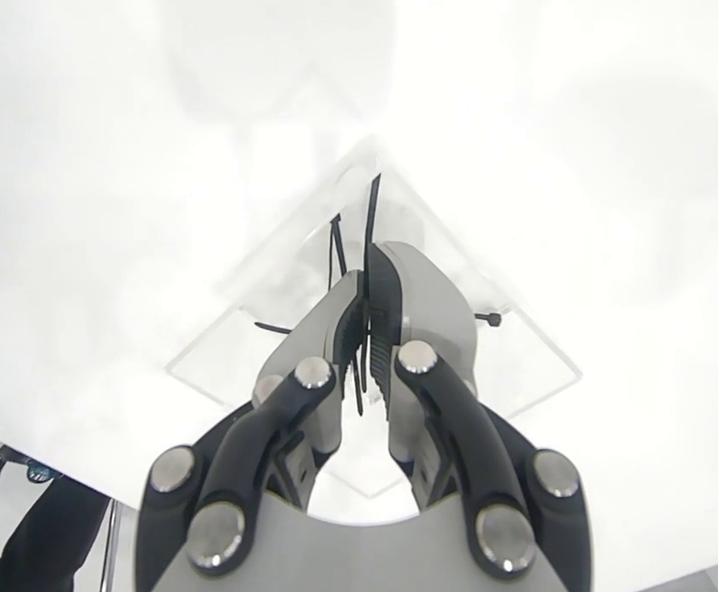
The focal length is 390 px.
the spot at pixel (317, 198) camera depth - 13.2 cm
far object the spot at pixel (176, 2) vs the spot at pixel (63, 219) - the spot at pixel (63, 219)
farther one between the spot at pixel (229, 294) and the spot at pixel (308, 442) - the spot at pixel (229, 294)
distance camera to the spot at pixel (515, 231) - 13.6 cm
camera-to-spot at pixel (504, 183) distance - 12.7 cm
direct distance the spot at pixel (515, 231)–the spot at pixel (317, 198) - 7.3 cm
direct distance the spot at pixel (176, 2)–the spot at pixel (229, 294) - 9.7 cm
